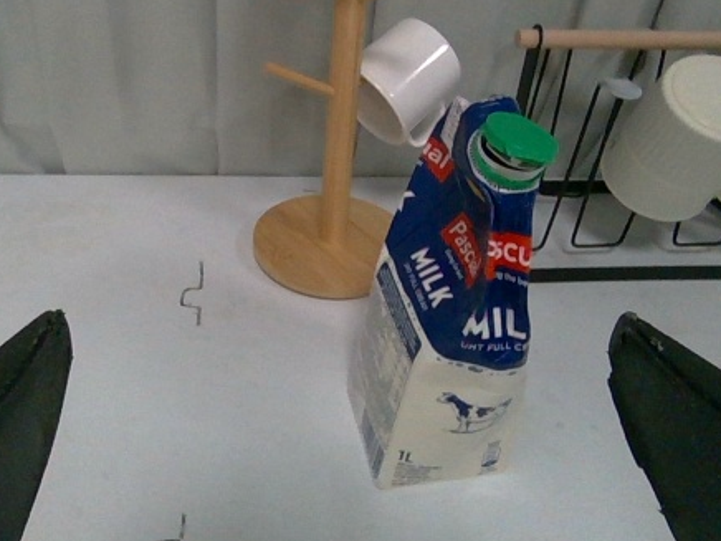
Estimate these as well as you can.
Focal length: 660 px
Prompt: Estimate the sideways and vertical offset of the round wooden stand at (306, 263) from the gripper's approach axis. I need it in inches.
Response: Move the gripper 1 in to the right and 9 in down.

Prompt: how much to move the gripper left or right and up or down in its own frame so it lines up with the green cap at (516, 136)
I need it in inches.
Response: To line the gripper up with the green cap at (516, 136) in its own frame, it should move 4 in to the right and 2 in down.

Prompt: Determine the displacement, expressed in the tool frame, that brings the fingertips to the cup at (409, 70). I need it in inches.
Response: The TCP reaches the cup at (409, 70) after a tool-frame translation of 4 in to the right, 4 in down and 14 in forward.

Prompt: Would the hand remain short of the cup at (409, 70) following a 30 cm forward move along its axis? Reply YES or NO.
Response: YES

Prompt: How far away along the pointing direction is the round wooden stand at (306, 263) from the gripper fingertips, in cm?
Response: Still 33 cm.

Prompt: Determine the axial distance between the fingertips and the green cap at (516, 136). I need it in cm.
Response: Roughly 16 cm ahead of the tips.

